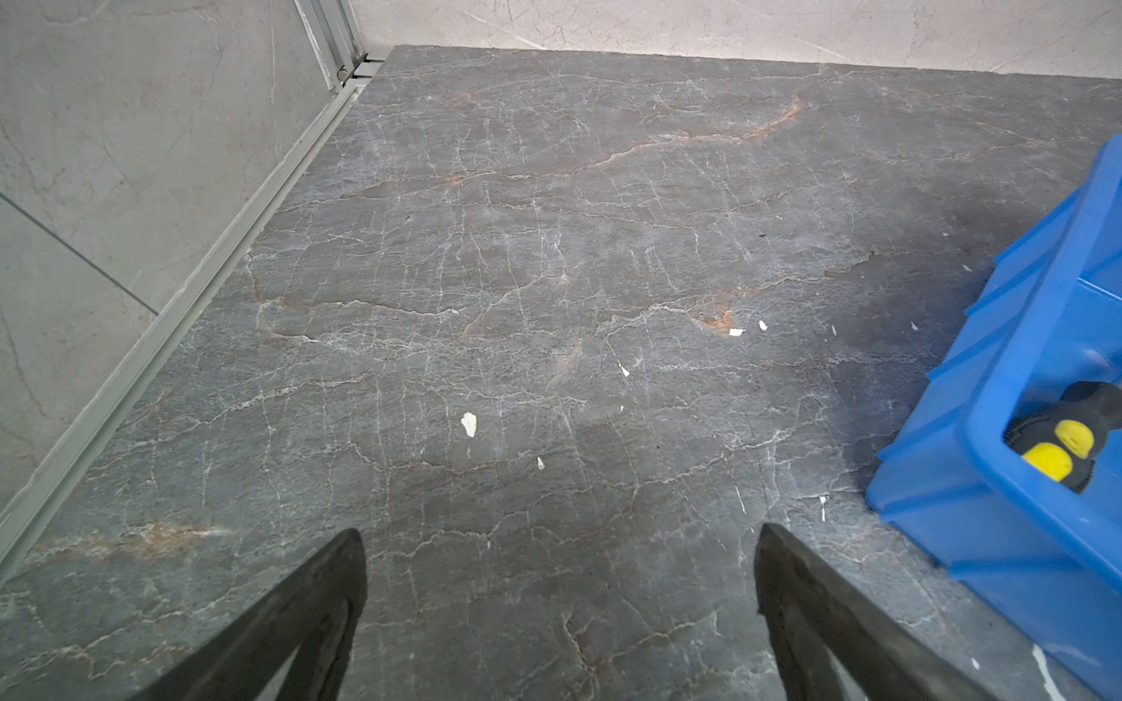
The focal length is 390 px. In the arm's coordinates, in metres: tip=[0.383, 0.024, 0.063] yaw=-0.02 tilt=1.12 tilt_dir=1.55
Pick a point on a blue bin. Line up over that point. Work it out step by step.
Blue bin: pixel (1026, 538)
Going straight down, the gripper lands at: (557, 594)
Error right in the picture ~ 0.125 m
Error up in the picture ~ 0.004 m
Picture right, in the arm's axes = (cos(yaw), sin(yaw)) = (cos(-0.02), sin(-0.02)) = (1.000, -0.020)
Picture up, in the arm's axes = (-sin(yaw), cos(yaw)) = (0.020, 1.000)
Move = error right * picture right + error up * picture up = 0.125 * (1.000, -0.020) + 0.004 * (0.020, 1.000) = (0.125, 0.002) m
Target = tip + move = (0.383, 0.024) + (0.125, 0.002) = (0.508, 0.026) m
Distance to move = sqrt(0.125**2 + 0.002**2) = 0.125 m
Lined up to begin with (within 0.02 m)? 0.125 >= 0.02, so no
